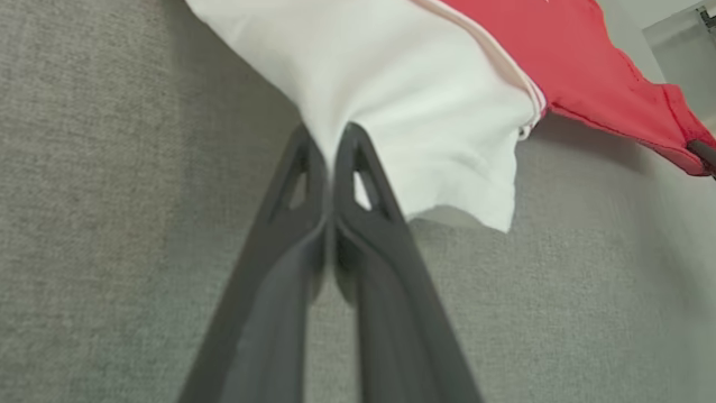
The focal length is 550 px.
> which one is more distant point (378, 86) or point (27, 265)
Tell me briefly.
That would be point (378, 86).
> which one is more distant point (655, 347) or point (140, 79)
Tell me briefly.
That would be point (655, 347).
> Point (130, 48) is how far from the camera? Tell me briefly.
I'd estimate 14.5 cm.
